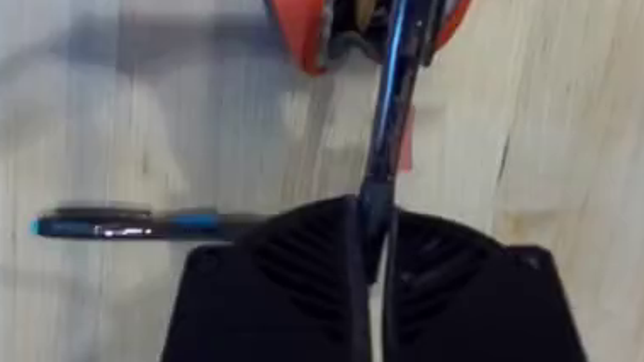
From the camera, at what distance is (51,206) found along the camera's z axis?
1.112 feet

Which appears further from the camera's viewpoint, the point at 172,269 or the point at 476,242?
the point at 172,269

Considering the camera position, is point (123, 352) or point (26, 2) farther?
point (123, 352)

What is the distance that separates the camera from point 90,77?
32.5 centimetres

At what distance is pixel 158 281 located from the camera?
36.1cm

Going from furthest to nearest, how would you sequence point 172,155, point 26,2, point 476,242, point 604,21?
1. point 604,21
2. point 172,155
3. point 26,2
4. point 476,242

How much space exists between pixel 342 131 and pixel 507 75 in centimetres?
10.5

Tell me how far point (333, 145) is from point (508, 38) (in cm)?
12.1

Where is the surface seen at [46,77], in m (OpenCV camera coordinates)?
(-0.137, -0.052, 0.321)

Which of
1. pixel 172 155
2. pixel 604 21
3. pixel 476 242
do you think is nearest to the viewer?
pixel 476 242

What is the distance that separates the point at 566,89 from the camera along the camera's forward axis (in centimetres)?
37.5

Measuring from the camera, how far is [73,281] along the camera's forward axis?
1.156 ft

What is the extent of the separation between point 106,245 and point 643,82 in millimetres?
339

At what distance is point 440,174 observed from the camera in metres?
0.375

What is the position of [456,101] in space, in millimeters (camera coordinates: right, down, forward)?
(80, -48, 364)

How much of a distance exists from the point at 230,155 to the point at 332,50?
8.5 cm

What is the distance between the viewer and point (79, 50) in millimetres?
320

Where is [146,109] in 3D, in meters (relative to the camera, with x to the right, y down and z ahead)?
(-0.091, -0.038, 0.334)

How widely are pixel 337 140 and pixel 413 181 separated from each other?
0.179 feet

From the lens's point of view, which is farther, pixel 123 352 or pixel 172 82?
pixel 123 352

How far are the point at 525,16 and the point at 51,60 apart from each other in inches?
10.22

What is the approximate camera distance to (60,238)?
344 mm

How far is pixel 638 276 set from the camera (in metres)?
0.425
